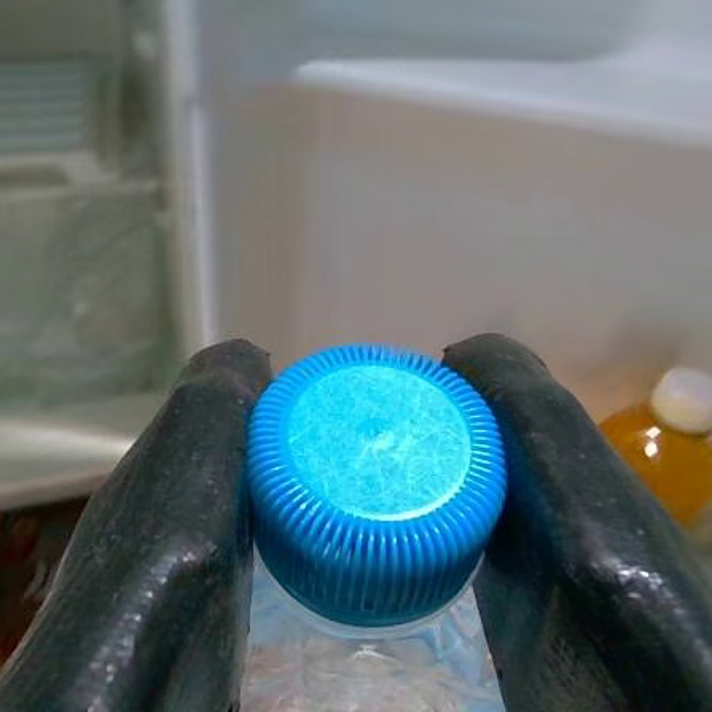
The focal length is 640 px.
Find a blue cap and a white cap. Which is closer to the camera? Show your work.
Blue cap: pixel (376, 469), depth ~ 7.0 cm
White cap: pixel (688, 397), depth ~ 29.4 cm
Depths: 7.0 < 29.4
Closer: blue cap
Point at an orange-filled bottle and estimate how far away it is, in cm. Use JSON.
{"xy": [660, 434], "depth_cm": 30.3}
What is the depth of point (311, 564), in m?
0.067
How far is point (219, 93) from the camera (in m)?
0.238
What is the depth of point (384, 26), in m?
0.250
